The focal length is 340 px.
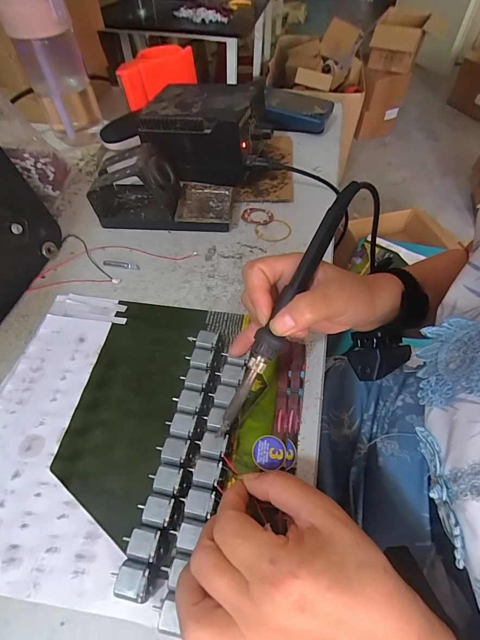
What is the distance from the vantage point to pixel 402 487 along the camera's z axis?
32.0 cm

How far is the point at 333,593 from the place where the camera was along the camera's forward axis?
0.163m

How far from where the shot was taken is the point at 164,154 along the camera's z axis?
1.408 feet

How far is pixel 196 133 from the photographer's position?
0.408m

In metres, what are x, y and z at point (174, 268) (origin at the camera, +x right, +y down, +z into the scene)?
(-0.074, -0.058, 0.381)

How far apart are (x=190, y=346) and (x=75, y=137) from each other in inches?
17.53

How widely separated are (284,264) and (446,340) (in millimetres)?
124

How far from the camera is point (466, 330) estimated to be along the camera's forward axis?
0.736 feet

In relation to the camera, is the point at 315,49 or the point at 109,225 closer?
the point at 109,225

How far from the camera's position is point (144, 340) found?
32.2cm

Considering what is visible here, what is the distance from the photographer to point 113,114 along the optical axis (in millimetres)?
706

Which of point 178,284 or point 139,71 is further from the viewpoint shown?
point 139,71

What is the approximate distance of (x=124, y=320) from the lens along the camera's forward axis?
0.336 meters

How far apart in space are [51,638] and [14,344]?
0.233m

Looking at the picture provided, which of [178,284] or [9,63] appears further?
[9,63]

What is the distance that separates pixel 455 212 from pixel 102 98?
1565mm

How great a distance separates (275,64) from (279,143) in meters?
1.200

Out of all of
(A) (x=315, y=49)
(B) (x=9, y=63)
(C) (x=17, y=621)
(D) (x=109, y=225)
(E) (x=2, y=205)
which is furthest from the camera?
(A) (x=315, y=49)

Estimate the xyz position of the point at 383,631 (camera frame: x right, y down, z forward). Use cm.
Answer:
(7.0, 15.3, 16.5)

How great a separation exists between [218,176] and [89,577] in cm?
42.8

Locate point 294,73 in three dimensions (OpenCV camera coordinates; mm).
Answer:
(218, -985, 1344)

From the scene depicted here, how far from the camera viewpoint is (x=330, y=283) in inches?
9.42

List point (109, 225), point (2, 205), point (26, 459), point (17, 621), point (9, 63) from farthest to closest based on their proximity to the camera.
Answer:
point (9, 63)
point (109, 225)
point (2, 205)
point (26, 459)
point (17, 621)
